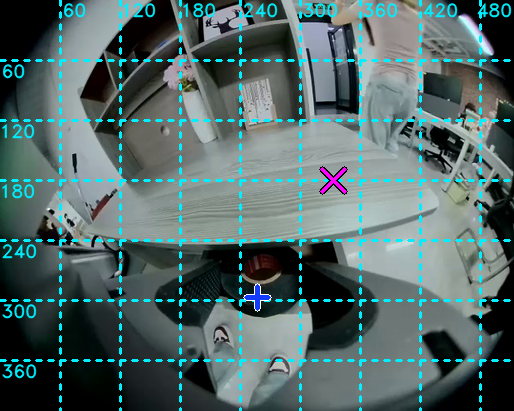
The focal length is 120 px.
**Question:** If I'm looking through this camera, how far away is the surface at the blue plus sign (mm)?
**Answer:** 75 mm

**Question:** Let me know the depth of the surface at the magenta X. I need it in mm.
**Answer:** 105 mm

